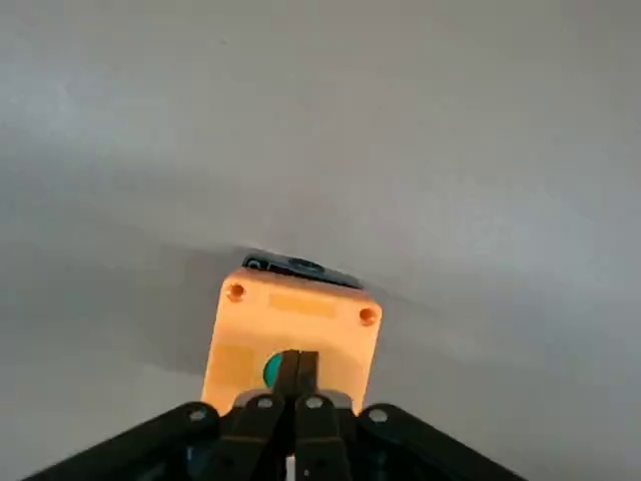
Compute the depth difference, the spot at column 389, row 26 minus the orange button box at pixel column 291, row 336.
A: 0.064 metres
B: 0.131 metres
C: 0.270 metres
D: 0.553 metres
A
Compute the depth difference, the spot at column 9, row 149 minus the spot at column 335, row 387.
A: 0.099 metres
B: 0.183 metres
C: 0.029 metres
D: 0.054 metres
D
How far is the spot at column 69, row 408 from me, looking through this camera?
A: 0.120 metres
B: 0.240 metres
B
Say how far the spot at column 36, row 71 is from the orange button box at pixel column 291, row 336.
A: 0.213 metres
B: 0.108 metres
A
Work out how far the spot at column 62, row 416 is from the camera's viewpoint.
A: 0.240 metres
B: 0.127 metres
A
Work out how far the spot at column 233, row 251 is from the camera's viewpoint.
A: 0.238 metres
B: 0.121 metres
A
So how far away from us is the spot at column 36, row 71 in this picture?
A: 0.482 metres
B: 0.103 metres
C: 0.223 metres
D: 0.047 metres
C
